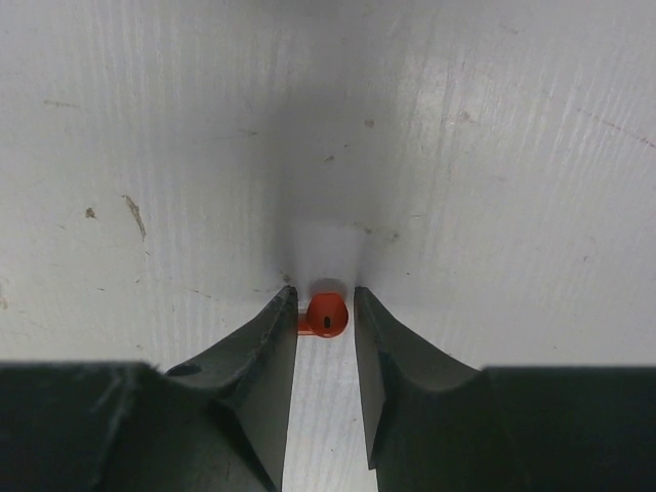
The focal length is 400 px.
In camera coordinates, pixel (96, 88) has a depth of 12.0 centimetres.
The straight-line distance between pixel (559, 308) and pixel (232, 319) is 12.7 centimetres.
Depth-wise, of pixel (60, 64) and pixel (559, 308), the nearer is pixel (60, 64).
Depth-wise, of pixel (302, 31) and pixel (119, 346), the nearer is pixel (302, 31).
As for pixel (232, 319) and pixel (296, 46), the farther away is pixel (232, 319).
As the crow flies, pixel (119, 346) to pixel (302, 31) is 14.2 centimetres.
